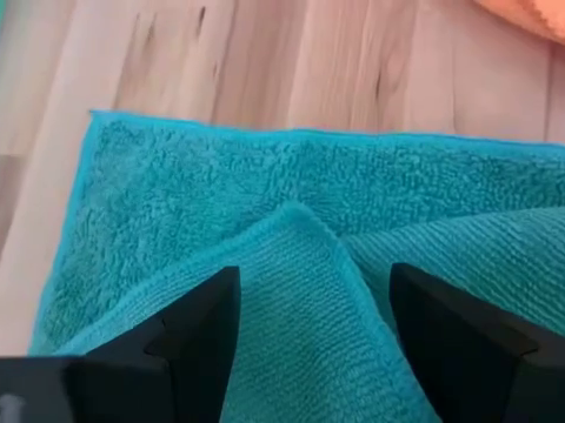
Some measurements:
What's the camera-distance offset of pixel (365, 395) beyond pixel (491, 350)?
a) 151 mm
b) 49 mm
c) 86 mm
b)

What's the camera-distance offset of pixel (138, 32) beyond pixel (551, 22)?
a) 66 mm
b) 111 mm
a)

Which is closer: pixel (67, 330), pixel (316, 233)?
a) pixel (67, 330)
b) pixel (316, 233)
b)

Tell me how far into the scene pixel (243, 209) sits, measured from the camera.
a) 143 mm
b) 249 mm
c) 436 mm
a)

